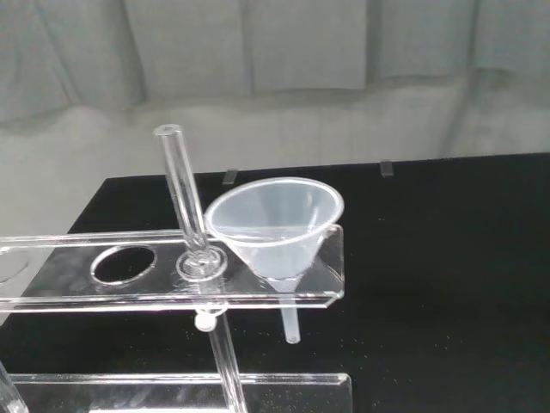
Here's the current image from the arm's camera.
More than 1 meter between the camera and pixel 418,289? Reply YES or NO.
NO
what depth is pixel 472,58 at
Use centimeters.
108.2 centimeters
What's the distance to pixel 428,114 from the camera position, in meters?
1.186 meters
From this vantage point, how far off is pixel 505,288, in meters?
0.571 meters
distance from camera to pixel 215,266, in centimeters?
36.1 centimeters
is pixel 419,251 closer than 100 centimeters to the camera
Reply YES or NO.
YES
